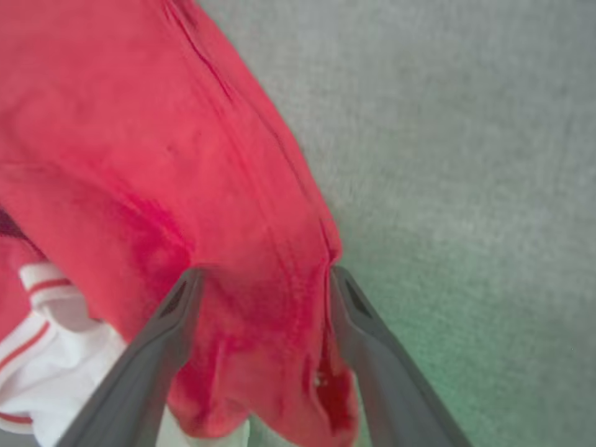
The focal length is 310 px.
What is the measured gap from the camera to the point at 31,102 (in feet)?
0.47

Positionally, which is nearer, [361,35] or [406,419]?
[406,419]

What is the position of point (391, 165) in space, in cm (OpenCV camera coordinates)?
(3.7, -2.3, 12.9)

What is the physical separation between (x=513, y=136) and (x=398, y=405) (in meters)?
0.11

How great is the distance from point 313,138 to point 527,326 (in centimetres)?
10.7

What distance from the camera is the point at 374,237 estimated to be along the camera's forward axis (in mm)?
127

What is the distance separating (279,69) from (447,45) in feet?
0.23

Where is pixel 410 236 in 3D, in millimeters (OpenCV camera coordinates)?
(43, 5, 125)

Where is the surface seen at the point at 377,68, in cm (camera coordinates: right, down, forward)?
(3.4, -6.6, 13.5)

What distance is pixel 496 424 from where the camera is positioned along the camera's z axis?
11.7 cm

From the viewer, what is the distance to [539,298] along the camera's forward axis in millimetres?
119

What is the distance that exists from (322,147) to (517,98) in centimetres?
7.8

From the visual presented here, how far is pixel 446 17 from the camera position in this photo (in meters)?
0.14

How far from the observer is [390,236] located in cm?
12.6

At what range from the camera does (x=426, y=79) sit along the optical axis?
0.13 meters

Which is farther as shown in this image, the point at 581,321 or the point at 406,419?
the point at 581,321

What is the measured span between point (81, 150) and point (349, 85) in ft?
0.44

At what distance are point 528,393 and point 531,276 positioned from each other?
0.04 m

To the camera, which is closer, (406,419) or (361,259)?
(406,419)

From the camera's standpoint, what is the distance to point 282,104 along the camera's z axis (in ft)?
0.45

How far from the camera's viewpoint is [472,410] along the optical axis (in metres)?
0.12
